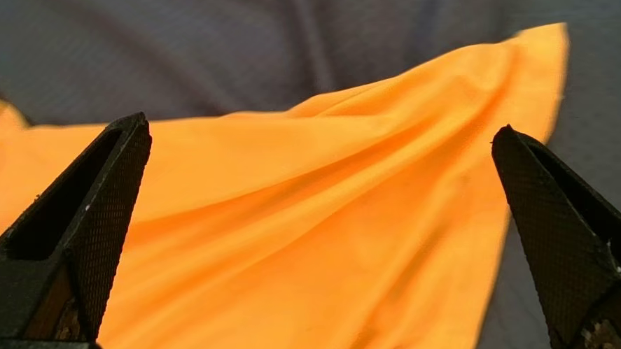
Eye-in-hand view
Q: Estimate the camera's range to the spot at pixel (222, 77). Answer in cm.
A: 29.5
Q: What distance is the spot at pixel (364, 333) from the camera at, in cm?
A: 27.8
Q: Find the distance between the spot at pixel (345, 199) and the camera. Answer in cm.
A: 27.6
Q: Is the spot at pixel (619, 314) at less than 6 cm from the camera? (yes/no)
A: No.
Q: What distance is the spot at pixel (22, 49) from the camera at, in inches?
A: 13.4
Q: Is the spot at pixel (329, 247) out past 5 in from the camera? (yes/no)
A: Yes.
